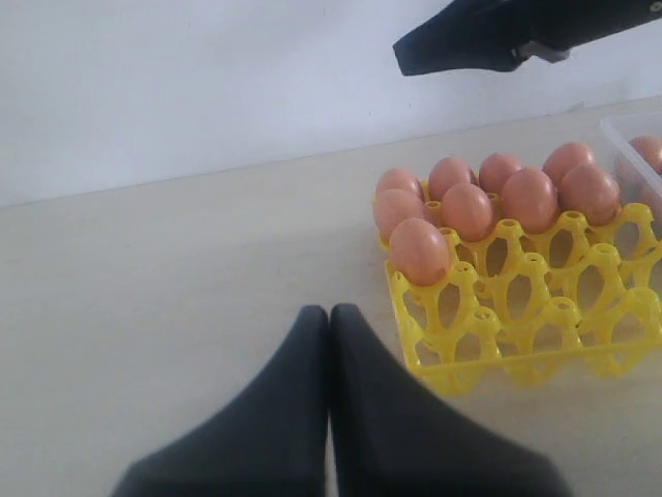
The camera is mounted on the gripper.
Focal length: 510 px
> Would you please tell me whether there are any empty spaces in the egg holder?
Yes, there are.
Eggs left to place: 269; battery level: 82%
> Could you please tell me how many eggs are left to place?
There are 269 eggs left to place.
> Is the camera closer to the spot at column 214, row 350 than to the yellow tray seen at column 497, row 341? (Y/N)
N
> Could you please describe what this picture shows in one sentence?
A yellow tray partly filled with brown eggs sits on a pale surface against a white background, with dark gripper parts visible at the bottom and top right.
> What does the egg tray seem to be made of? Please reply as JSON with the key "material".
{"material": "plastic"}
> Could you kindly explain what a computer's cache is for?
A cache keeps frequently used data close at hand so it can be accessed more quickly.
